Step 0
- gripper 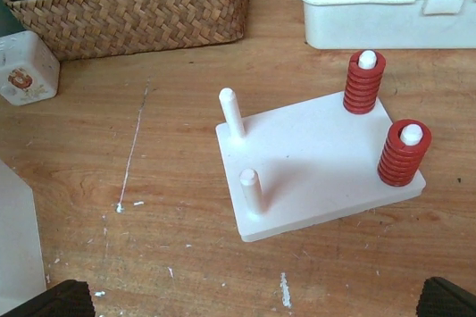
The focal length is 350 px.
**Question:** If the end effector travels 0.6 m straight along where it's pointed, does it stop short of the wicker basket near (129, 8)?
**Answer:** nope

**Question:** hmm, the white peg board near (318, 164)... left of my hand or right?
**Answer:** right

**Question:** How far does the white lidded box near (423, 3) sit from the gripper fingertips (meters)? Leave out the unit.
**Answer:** 0.34

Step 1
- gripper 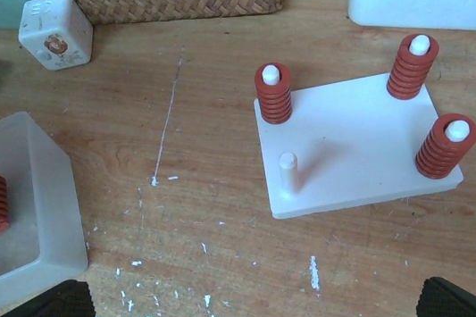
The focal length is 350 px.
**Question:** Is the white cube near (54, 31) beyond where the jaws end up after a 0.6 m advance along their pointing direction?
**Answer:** nope

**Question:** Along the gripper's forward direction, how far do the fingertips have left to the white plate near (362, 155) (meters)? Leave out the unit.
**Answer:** 0.21

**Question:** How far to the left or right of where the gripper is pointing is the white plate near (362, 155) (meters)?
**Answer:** right by 0.09

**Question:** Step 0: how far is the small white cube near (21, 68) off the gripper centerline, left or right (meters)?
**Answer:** left by 0.26

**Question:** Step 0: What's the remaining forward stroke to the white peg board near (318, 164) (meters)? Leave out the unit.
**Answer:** 0.21

